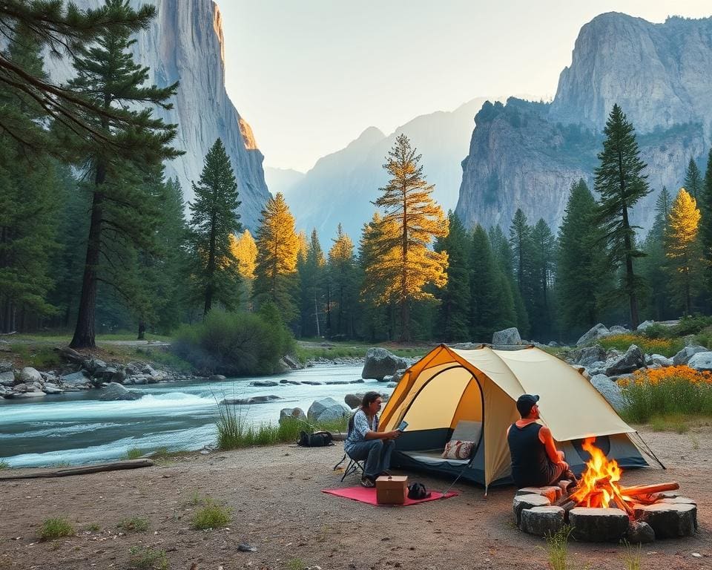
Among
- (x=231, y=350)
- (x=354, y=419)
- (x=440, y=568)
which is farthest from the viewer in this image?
(x=231, y=350)

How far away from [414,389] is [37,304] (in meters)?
22.1

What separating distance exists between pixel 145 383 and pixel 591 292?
3407 centimetres

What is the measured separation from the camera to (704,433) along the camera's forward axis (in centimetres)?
1021

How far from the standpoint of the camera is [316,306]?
217ft

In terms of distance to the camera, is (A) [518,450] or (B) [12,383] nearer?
(A) [518,450]

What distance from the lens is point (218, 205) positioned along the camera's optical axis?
34.5m

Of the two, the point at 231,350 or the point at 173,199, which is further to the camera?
the point at 173,199

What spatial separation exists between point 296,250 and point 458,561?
43483 millimetres

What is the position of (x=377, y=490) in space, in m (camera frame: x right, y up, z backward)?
(0.24, -2.29, -6.44)

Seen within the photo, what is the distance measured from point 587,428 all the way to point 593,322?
1603 inches

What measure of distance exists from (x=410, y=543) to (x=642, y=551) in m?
1.82

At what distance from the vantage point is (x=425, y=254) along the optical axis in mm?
37906

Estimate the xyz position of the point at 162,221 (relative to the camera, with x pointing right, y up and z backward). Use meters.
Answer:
(-8.29, 2.72, -24.78)

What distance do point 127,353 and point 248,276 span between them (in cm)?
4113

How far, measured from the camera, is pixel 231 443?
1115 centimetres

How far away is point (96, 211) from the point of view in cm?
2445

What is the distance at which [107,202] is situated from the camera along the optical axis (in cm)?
2417

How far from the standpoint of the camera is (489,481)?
22.6ft

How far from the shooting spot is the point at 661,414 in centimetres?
1171

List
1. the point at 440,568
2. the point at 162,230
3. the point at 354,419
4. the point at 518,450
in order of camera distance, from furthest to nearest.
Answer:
the point at 162,230, the point at 354,419, the point at 518,450, the point at 440,568

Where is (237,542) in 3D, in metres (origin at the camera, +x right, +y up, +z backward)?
(-1.03, -2.25, -5.05)

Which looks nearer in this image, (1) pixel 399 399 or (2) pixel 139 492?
(2) pixel 139 492
